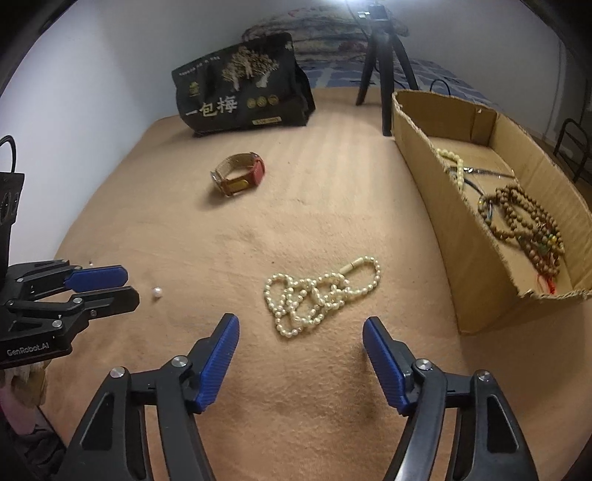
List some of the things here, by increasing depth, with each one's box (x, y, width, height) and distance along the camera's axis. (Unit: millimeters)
1. pearl necklace: [264, 256, 117, 83], 139 mm
2. cream bead bracelet: [436, 148, 28, 44], 192 mm
3. brown leather watch: [211, 152, 54, 44], 239 mm
4. black snack bag: [172, 33, 143, 103], 257 mm

